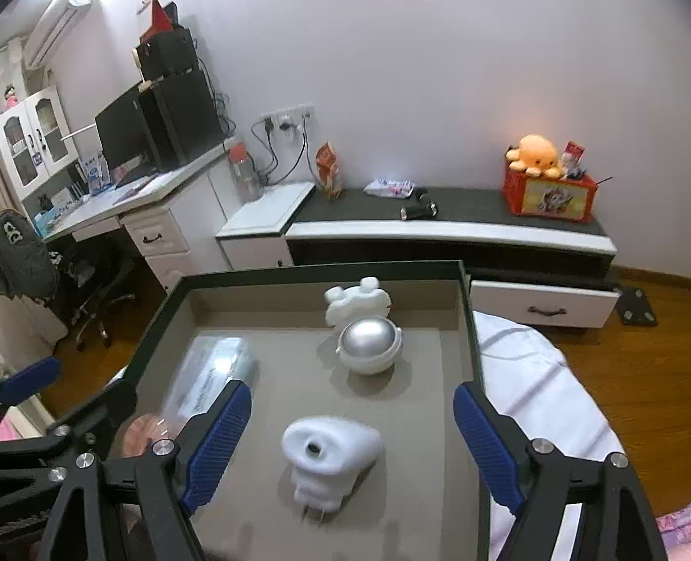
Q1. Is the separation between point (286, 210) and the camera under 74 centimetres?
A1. No

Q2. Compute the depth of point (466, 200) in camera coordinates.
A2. Around 104.1 centimetres

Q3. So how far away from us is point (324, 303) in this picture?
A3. Around 28.2 centimetres

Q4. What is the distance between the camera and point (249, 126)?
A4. Around 116.8 centimetres

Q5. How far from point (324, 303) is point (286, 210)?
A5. Around 92.1 centimetres

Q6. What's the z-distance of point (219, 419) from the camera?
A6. Around 8.4 centimetres

